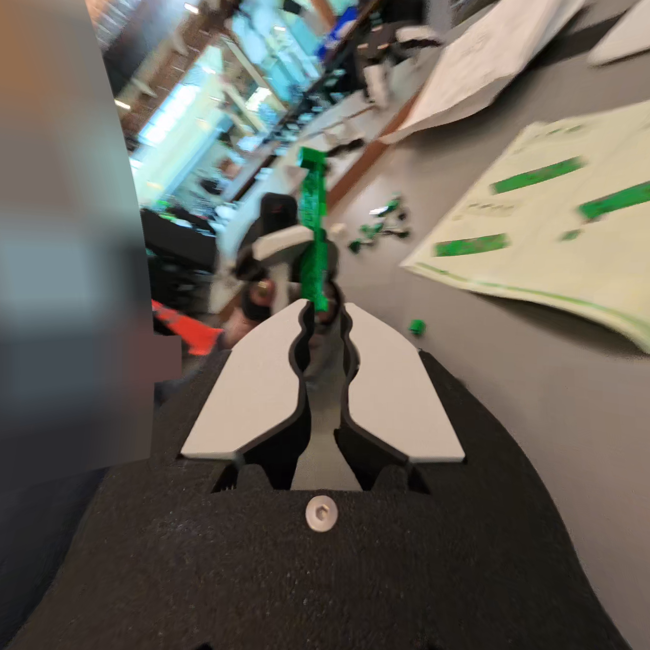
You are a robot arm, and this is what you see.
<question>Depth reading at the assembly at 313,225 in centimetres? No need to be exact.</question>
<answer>Approximately 17 cm.</answer>
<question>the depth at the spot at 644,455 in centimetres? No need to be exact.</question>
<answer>Close to 11 cm.</answer>
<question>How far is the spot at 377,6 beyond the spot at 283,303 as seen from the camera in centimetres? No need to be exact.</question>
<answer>Estimated 210 cm.</answer>
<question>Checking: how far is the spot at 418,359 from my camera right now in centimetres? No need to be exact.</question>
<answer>Roughly 9 cm.</answer>
